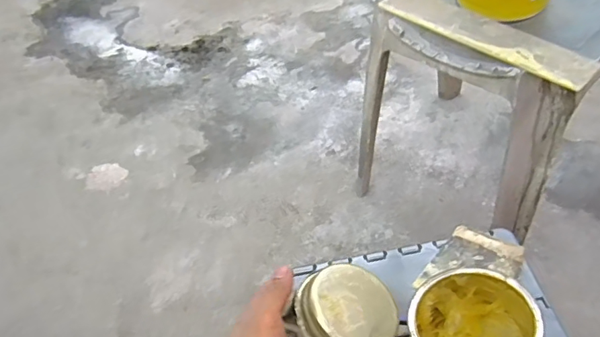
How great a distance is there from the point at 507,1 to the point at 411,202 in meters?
0.469

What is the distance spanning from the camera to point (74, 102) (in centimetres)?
168.4

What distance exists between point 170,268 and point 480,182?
0.735 meters

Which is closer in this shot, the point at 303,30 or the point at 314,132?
the point at 314,132

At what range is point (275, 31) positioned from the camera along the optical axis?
74.13 inches

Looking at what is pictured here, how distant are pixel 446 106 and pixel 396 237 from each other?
1.656ft

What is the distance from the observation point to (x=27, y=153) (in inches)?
58.21

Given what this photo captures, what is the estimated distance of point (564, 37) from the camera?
81.7 cm

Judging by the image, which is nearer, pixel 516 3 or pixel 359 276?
pixel 359 276

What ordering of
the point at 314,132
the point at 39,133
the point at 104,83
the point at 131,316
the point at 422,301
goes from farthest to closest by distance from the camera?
the point at 104,83, the point at 39,133, the point at 314,132, the point at 131,316, the point at 422,301

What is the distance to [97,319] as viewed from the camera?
1037mm

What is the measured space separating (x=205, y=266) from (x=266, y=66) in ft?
2.693

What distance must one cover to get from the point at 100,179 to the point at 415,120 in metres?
0.853

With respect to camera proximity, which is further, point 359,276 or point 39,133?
point 39,133

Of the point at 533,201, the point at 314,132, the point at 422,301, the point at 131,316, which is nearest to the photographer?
the point at 422,301

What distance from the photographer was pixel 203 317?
100.3 centimetres

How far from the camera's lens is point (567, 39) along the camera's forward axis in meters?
0.810

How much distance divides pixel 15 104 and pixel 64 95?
0.150m

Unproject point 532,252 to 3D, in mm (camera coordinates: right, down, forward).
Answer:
(495, 179, 1029)

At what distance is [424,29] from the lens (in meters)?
0.874

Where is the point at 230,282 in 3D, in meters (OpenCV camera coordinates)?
(-0.144, 0.241, 1.054)

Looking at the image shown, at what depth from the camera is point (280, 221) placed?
1.166 m

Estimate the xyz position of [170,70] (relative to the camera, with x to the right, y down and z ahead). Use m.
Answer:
(-0.421, -0.313, 1.755)
